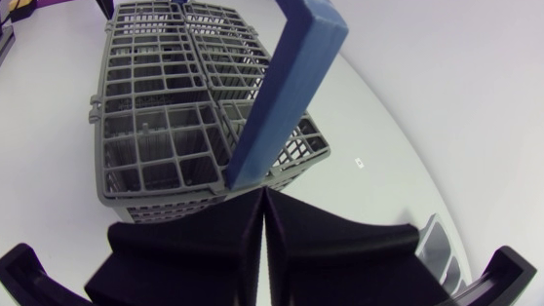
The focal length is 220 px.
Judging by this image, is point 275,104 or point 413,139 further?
point 413,139

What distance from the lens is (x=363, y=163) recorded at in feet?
1.198

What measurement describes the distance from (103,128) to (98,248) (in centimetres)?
13.6

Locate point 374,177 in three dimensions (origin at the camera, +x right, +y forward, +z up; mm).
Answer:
(180, 359, -46)

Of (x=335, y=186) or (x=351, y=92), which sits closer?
(x=335, y=186)

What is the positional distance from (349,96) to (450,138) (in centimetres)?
29.1

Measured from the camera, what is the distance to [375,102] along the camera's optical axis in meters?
0.533

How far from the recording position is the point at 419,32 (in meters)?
0.410

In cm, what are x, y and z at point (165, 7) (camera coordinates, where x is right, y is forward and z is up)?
(-10.7, 16.6, 14.3)

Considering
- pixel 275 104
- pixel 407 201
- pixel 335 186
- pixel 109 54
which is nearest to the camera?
pixel 275 104

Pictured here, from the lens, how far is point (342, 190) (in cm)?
31.0

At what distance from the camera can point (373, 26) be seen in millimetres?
512

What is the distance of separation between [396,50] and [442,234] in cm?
46.6

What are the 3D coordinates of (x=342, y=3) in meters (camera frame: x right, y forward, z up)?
(0.230, 0.562, 0.470)

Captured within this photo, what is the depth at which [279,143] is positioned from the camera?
8.9 centimetres

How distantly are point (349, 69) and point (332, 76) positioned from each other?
0.123 metres

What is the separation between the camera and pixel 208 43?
166 millimetres

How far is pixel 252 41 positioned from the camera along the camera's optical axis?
0.194m

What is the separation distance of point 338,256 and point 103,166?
0.100 meters

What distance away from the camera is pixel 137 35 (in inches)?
4.85

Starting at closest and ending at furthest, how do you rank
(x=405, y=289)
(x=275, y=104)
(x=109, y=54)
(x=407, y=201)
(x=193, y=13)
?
(x=405, y=289) → (x=275, y=104) → (x=109, y=54) → (x=193, y=13) → (x=407, y=201)

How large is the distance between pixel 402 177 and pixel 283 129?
16.43 inches

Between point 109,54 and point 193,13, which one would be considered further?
point 193,13
